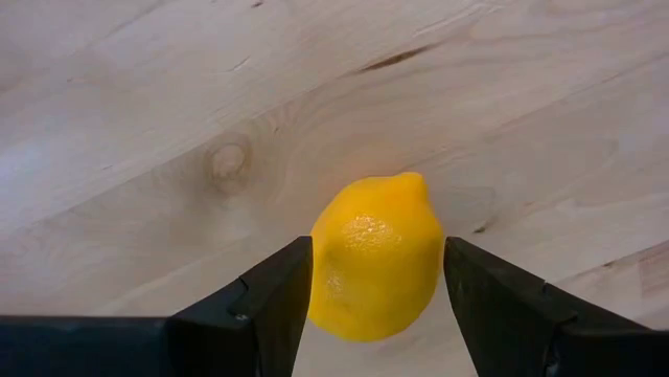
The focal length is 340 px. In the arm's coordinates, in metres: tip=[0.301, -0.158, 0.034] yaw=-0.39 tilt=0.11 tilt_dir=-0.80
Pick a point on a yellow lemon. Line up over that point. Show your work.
Yellow lemon: at (377, 261)
Going straight down, the gripper lands at: (368, 248)
Offset right in the image ~ 0.002 m
Offset up in the image ~ -0.003 m
Image right, in the arm's axes = (cos(yaw), sin(yaw)) = (cos(-0.39), sin(-0.39)) = (0.925, -0.380)
Image up, in the arm's axes = (-sin(yaw), cos(yaw)) = (0.380, 0.925)
Move = offset right * image right + offset up * image up = 0.002 * (0.925, -0.380) + (-0.003) * (0.380, 0.925) = (0.001, -0.004) m
New position = tip + move = (0.301, -0.158) + (0.001, -0.004) = (0.302, -0.162) m
Length of the move = sqrt(0.001**2 + (-0.004)**2) = 0.004 m
Lined up already (within 0.02 m)? 0.004 < 0.02, so yes
